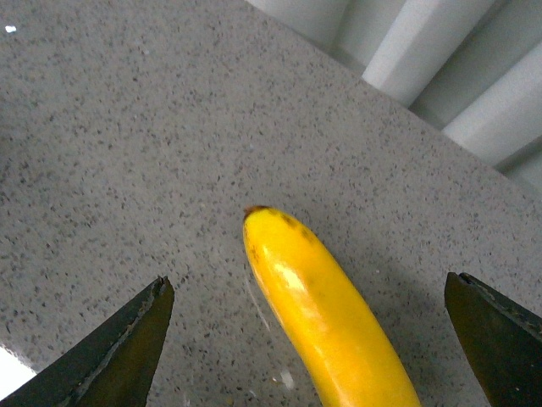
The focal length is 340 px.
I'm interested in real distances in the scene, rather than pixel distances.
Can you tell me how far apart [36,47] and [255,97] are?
5.71 inches

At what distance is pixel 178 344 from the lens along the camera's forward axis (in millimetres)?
161

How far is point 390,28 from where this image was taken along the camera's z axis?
21.7 cm

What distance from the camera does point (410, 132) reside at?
24.0cm

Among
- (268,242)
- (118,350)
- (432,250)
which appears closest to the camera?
(118,350)

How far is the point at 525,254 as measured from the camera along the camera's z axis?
21.4 centimetres

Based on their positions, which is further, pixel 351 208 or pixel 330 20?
pixel 330 20

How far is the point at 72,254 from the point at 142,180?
0.174ft

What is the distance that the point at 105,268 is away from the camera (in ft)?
0.557

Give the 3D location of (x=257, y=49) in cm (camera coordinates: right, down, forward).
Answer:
(-1.1, -11.6, 24.8)

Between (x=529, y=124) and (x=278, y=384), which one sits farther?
(x=529, y=124)

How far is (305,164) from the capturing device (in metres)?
0.213

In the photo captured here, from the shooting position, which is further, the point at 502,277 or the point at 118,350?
the point at 502,277

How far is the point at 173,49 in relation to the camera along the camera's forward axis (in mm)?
234

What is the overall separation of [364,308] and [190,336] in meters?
0.084

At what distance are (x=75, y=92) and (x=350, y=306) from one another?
203 millimetres

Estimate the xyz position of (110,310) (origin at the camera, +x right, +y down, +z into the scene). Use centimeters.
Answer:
(-7.8, 5.0, 16.2)

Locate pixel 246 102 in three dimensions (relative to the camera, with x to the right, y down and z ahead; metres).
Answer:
(-0.017, -0.070, 0.225)

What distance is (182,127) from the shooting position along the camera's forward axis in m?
0.210

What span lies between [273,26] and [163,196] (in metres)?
0.164

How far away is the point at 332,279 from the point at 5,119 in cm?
20.4

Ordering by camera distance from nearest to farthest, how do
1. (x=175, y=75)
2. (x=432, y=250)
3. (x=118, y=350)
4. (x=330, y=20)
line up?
1. (x=118, y=350)
2. (x=432, y=250)
3. (x=175, y=75)
4. (x=330, y=20)

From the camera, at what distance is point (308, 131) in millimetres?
224
